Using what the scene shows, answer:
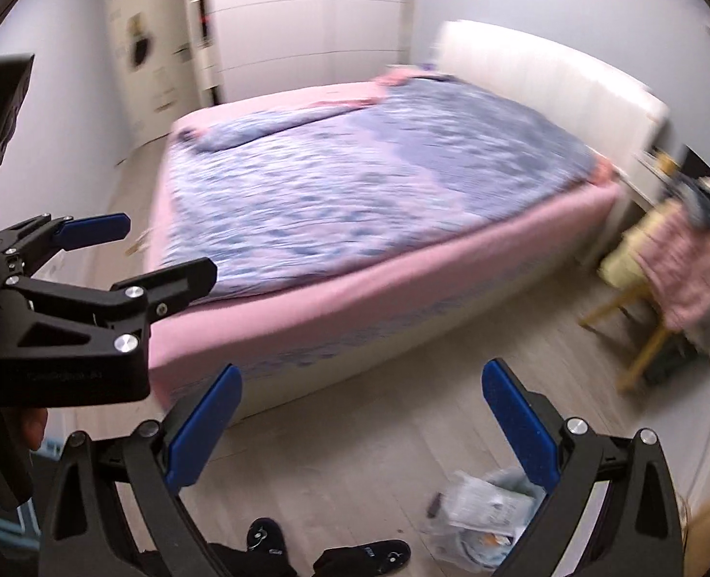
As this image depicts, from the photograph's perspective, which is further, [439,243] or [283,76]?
[283,76]

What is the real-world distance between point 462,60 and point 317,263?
2.156 m

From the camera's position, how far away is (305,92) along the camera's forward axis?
5.225 ft

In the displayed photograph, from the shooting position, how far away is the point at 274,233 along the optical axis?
2.251 ft

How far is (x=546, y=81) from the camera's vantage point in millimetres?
1152

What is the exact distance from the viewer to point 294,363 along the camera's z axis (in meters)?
0.670

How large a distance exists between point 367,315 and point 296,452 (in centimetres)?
52.5

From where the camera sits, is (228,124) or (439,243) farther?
(228,124)

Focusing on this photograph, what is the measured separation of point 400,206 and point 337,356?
0.438 m

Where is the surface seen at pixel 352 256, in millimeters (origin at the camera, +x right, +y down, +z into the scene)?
(-5, -68, 633)

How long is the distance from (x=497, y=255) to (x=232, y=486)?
1059 millimetres

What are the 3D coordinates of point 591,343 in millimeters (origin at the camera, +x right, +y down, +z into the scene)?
(1071, 257, 1002)

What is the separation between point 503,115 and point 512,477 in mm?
1712

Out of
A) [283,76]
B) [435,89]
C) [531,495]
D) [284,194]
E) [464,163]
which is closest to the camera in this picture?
[531,495]

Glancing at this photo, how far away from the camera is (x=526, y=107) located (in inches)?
52.42

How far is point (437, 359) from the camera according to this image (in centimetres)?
100.1

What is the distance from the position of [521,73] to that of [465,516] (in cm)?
217.0

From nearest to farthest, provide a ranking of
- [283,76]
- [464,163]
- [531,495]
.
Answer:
[531,495], [464,163], [283,76]

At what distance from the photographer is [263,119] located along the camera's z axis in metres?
1.106

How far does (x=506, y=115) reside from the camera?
131.2cm

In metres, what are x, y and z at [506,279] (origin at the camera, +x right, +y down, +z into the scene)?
(0.513, -0.028, 0.904)

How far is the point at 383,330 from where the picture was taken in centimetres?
72.7
